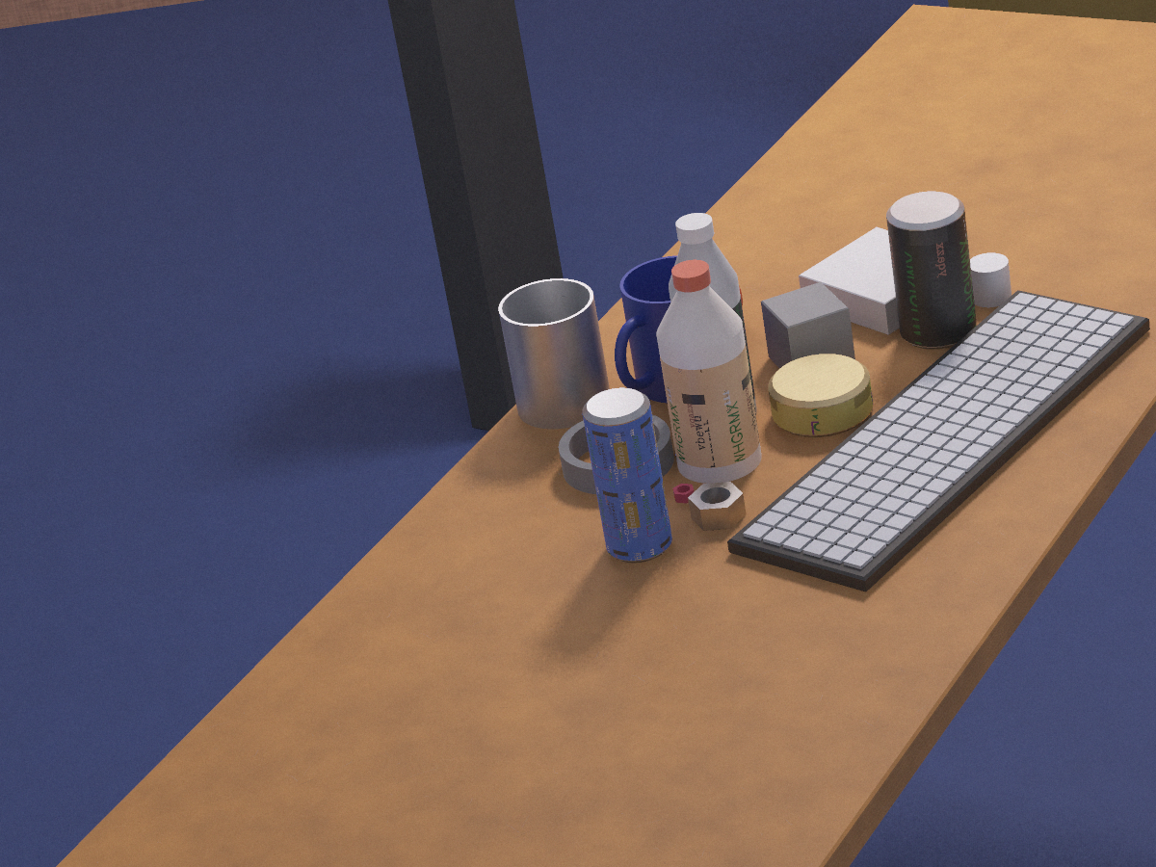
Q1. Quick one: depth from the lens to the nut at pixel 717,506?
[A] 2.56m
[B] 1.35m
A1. [A]

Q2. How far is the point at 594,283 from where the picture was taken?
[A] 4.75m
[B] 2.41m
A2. [A]

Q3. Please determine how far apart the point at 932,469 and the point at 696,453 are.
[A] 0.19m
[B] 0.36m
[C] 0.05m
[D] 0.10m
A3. [A]

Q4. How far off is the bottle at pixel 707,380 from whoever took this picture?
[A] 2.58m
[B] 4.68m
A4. [A]

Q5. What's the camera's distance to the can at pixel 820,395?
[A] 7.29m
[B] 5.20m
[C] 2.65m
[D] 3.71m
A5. [C]

